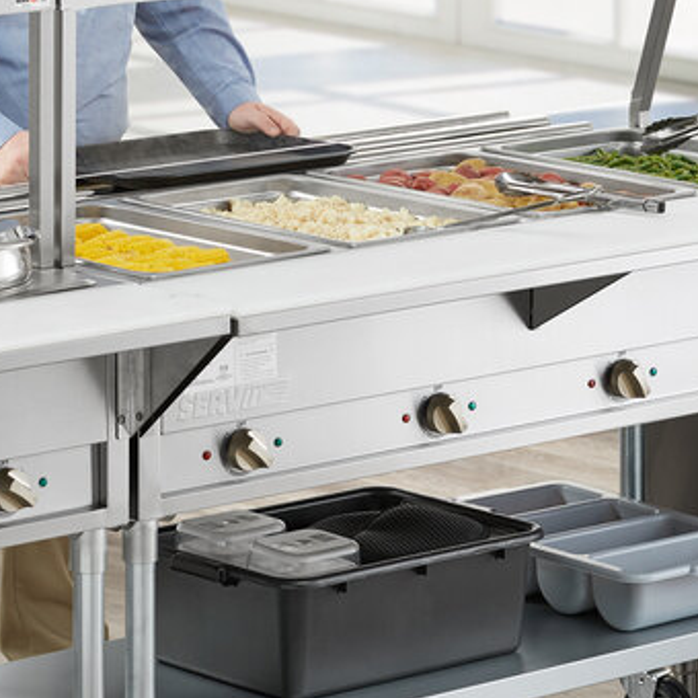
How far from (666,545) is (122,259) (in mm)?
1448

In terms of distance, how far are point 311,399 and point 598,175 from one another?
1.10 m

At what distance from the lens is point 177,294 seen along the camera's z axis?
4652 mm

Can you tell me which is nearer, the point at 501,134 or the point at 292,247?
the point at 292,247

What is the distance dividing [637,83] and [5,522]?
2.25m

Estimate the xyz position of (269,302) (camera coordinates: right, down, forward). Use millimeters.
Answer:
(-88, -51, 4592)

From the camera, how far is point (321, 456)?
4889mm

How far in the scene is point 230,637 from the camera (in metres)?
5.27

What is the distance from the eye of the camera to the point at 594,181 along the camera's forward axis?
19.0 ft

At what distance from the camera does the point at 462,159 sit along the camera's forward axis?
6.07 metres

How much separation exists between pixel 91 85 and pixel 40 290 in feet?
5.51

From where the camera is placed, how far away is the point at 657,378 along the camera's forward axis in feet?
17.7

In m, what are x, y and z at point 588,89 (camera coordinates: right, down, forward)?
(0.91, -0.99, 15.64)

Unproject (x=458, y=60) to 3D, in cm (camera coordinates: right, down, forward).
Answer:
(45, -117, 1672)

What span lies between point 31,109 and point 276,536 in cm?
93

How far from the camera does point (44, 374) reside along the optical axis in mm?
4448

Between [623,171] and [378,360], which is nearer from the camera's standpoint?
[378,360]

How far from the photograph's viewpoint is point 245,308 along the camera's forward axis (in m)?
4.53

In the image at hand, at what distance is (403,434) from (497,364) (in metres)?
0.17

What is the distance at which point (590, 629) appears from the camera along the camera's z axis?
5758mm
